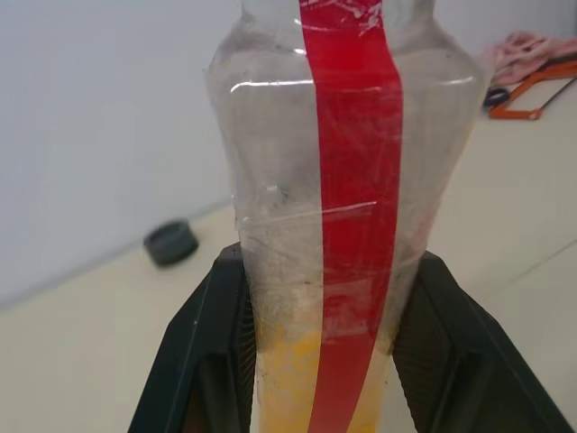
how far away is the spot at (311, 302) from the camera in this shot
a. 14.8 cm b. 6.9 cm
b. 6.9 cm
What's the straight distance from the spot at (499, 285) over to the spot at (311, 302)?
a. 40.0 cm b. 66.9 cm c. 23.9 cm
c. 23.9 cm
I want to know how far the spot at (499, 285) is from the camera.
a. 25.5 cm b. 53.6 cm c. 12.1 cm d. 5.8 cm
a. 25.5 cm
Estimate the distance from the camera to the spot at (184, 325).
a. 6.3 cm b. 10.1 cm
a. 6.3 cm
Where along the depth axis is the spot at (199, 244), counting from the camera?
a. 47.2 cm b. 23.1 cm
a. 47.2 cm
How far away does the spot at (379, 233) sit from the point where this was shot?
a. 6.3 cm b. 12.5 cm
a. 6.3 cm
quick q: the spot at (420, 290) under 16 cm from the cam?
a. Yes b. No
a. Yes
What distance separates the spot at (236, 275) from the camera?
a. 3.9 cm b. 7.1 cm
b. 7.1 cm
